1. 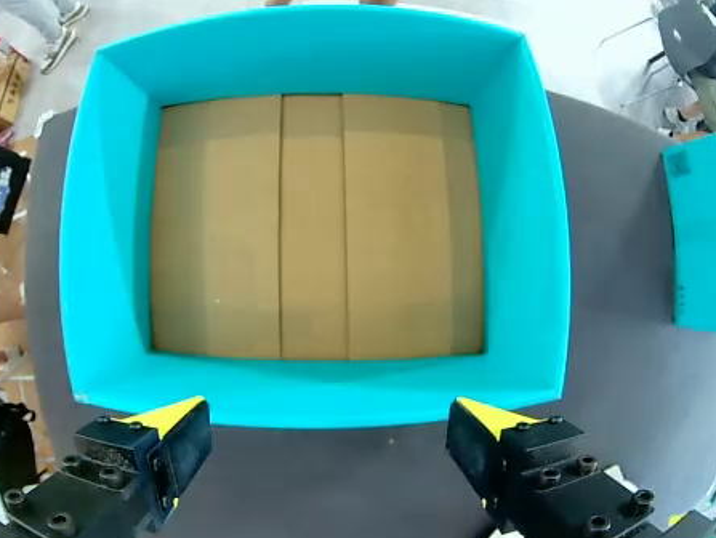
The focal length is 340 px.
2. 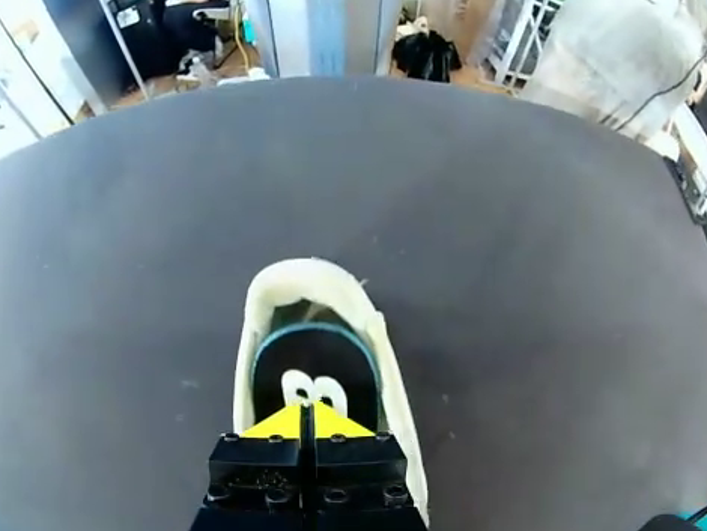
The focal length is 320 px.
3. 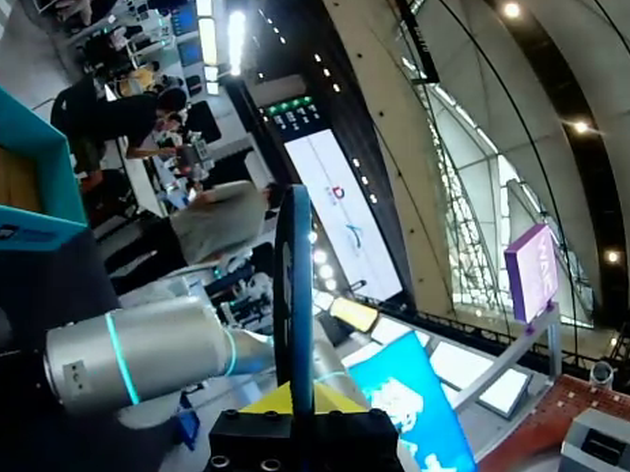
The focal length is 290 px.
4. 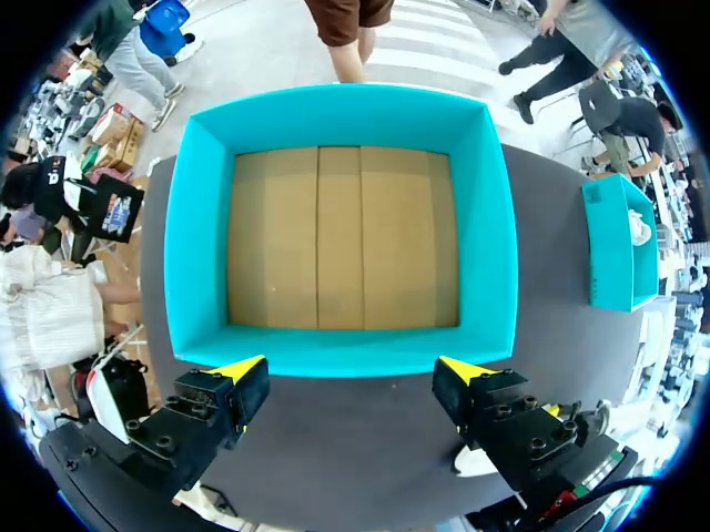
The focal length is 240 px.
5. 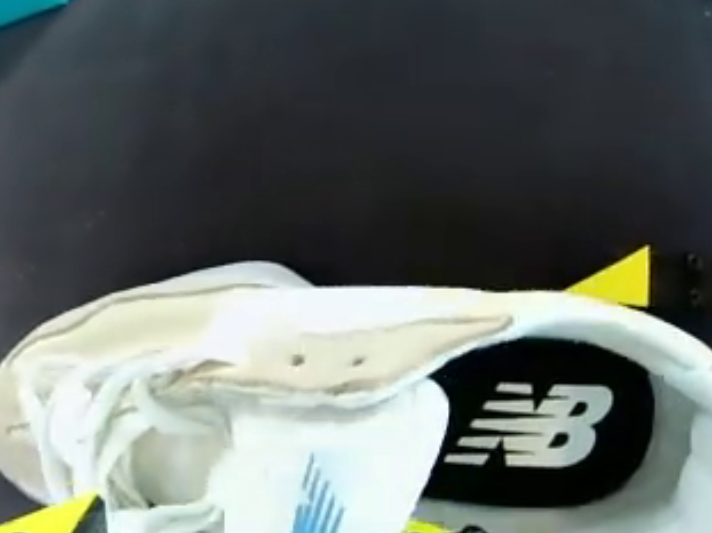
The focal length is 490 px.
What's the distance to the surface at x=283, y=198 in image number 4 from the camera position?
328 mm from the camera.

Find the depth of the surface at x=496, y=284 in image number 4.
Roughly 232 mm.

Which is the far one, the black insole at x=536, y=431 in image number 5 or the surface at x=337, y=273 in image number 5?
The surface at x=337, y=273 in image number 5 lies farther out.

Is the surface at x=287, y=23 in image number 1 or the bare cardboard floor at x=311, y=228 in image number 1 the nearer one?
That would be the surface at x=287, y=23 in image number 1.

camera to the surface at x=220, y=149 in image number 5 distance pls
It's about 210 mm away.

